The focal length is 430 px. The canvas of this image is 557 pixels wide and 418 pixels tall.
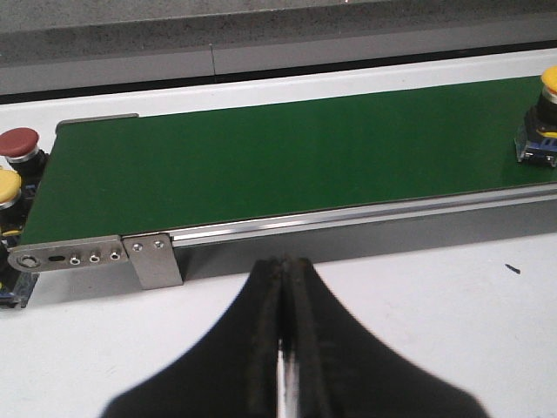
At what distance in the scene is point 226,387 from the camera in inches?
2.42

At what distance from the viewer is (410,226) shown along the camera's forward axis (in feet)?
1.34

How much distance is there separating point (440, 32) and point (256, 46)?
253 mm

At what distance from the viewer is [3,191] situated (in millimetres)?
347

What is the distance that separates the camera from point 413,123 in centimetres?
40.4

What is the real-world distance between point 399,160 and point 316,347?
31.5 centimetres

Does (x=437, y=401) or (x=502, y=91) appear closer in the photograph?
(x=437, y=401)

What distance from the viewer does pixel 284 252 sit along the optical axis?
15.43 inches

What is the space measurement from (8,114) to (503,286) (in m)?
0.59

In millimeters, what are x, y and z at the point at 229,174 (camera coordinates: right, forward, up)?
(-43, 363, 13)

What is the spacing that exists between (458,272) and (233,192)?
20.6 centimetres

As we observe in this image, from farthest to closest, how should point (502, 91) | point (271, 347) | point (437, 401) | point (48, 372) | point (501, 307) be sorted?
point (502, 91), point (501, 307), point (48, 372), point (271, 347), point (437, 401)

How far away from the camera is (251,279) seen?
103 millimetres

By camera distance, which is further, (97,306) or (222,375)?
(97,306)

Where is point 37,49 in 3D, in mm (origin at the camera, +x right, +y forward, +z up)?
(-291, 519, 169)

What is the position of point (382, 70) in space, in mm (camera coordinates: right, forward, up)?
(145, 600, 166)

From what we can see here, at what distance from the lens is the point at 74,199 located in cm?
34.6

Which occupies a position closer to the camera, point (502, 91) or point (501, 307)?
point (501, 307)

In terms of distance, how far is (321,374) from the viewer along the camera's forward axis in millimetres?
65

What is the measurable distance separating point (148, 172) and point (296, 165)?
0.13 meters

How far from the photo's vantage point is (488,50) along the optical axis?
62.3cm

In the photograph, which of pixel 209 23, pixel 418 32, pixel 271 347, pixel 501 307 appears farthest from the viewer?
pixel 418 32

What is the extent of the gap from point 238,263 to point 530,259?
0.26 meters
